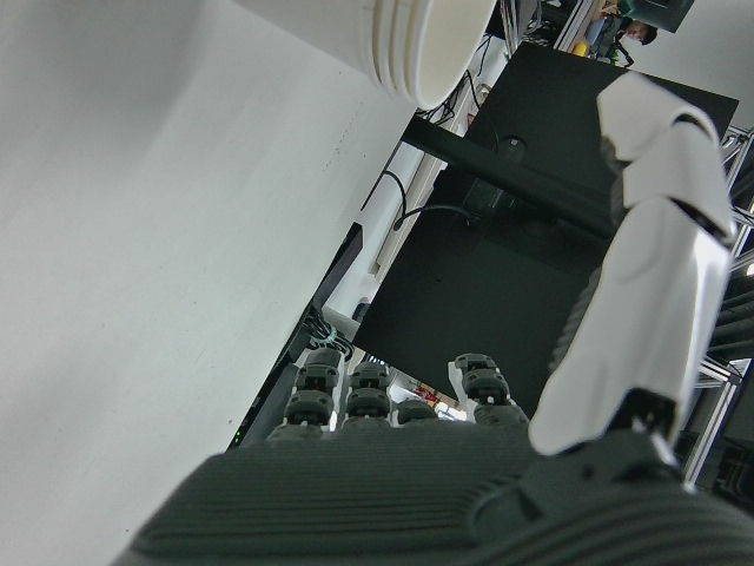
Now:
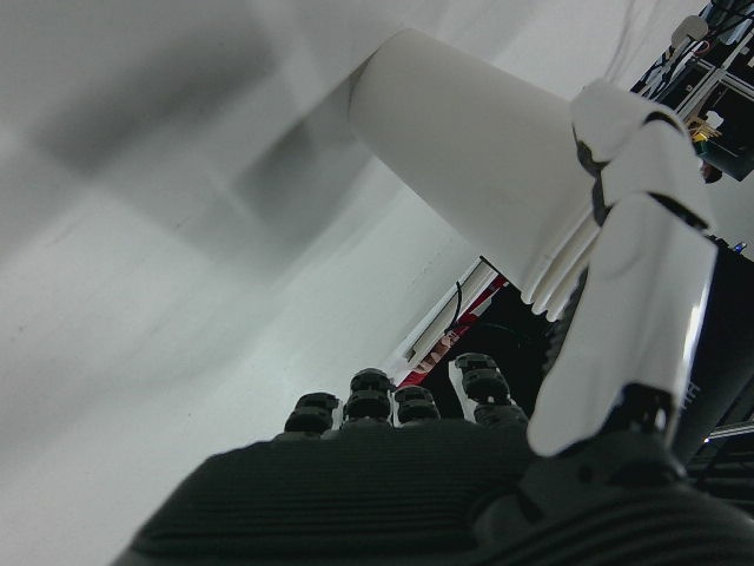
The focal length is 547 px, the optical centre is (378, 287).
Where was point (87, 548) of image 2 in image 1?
[45, 484]
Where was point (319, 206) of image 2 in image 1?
[160, 62]
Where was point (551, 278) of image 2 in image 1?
[380, 35]
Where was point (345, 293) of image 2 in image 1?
[244, 176]
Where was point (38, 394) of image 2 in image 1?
out of view
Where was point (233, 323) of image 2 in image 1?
[110, 212]
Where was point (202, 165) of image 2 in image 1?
out of view
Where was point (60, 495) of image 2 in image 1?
out of view
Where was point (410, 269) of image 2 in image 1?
[317, 148]
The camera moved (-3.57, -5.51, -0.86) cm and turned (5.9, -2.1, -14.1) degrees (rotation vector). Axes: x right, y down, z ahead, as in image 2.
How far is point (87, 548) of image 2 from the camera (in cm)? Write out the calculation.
Same point in image 1: (45, 484)
Lens distortion: small
With the camera's turn undone = (45, 484) rotated by (-5.9, 2.1, 14.1) degrees = (16, 457)
Disparity in y = 457 - 548 = -91 px
Pixels from centre = 457 - 287 = 170 px
Depth = (focal length * move down - pixels from centre * move ahead) / disparity = (547 * (-5.51) - 170 * (-0.86)) / (-91) = (-3013.97 - (-146.2)) / (-91) = -2867.77 / (-91) = 31.5 cm
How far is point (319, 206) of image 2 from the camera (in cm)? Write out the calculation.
Same point in image 1: (160, 62)
Lens distortion: small
With the camera's turn undone = (160, 62) rotated by (-5.9, 2.1, 14.1) degrees = (242, 86)
Disparity in y = 86 - 206 = -120 px
Pixels from centre = 86 - 287 = -201 px
Depth = (focal length * move down - pixels from centre * move ahead) / disparity = (547 * (-5.51) - (-201) * (-0.86)) / (-120) = (-3013.97 - 172.86) / (-120) = -3186.83 / (-120) = 26.6 cm
